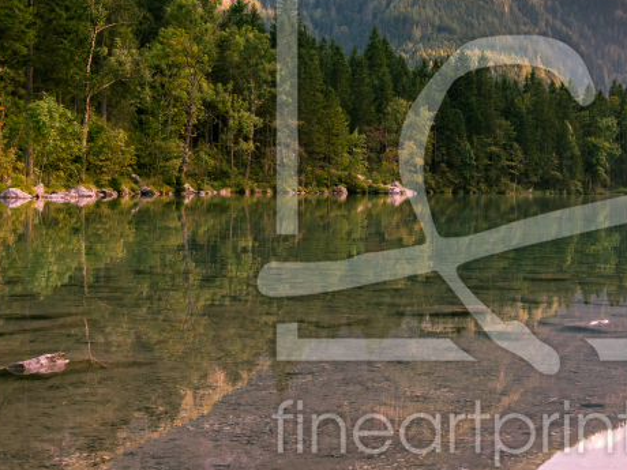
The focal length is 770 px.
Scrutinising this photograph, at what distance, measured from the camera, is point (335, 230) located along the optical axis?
3107 cm

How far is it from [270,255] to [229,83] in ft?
182

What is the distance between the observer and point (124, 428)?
6.78 meters

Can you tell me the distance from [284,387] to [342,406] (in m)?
0.89

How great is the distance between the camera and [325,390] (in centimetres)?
776

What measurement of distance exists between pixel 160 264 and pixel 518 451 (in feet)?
44.4

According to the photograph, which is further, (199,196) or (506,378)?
(199,196)

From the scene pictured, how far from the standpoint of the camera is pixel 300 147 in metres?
82.0

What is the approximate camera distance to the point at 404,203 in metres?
65.6

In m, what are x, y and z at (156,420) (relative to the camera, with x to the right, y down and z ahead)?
(-1.20, 1.51, 6.95)

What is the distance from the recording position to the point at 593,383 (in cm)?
760

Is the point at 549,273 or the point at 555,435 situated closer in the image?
the point at 555,435

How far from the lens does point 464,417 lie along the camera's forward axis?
21.9 ft

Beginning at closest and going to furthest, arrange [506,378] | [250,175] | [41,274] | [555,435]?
[555,435] → [506,378] → [41,274] → [250,175]

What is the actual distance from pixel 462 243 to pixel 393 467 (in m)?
21.1

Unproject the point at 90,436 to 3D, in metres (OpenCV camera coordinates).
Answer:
(-1.60, 1.53, 6.61)

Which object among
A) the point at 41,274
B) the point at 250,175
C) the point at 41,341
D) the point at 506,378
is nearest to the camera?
the point at 506,378

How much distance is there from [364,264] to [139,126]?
52.9 metres

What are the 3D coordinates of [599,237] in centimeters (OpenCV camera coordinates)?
(1078, 14, 2771)

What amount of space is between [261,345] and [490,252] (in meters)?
13.9

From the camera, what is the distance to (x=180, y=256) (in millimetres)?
20284

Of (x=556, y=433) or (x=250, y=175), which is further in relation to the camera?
(x=250, y=175)

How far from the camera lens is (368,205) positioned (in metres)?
60.4
